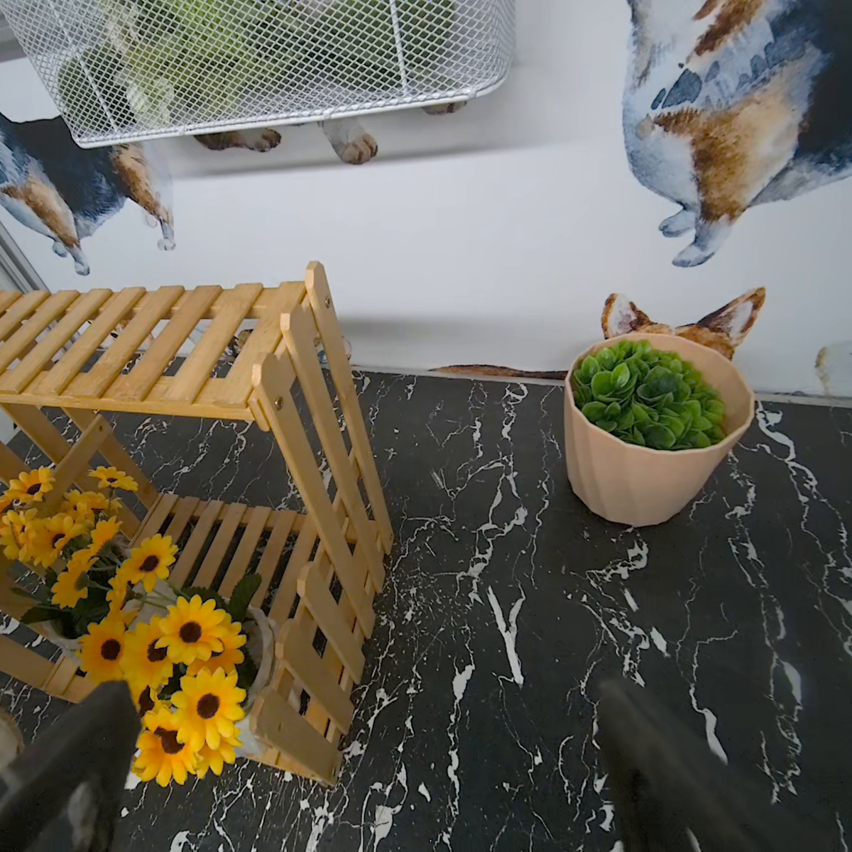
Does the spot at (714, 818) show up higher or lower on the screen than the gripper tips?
Lower.
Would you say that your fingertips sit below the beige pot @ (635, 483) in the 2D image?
Yes.
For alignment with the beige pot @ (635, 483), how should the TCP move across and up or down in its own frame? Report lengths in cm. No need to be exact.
Right by 22 cm, down by 12 cm.
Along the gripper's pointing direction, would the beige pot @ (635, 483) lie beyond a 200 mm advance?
Yes.
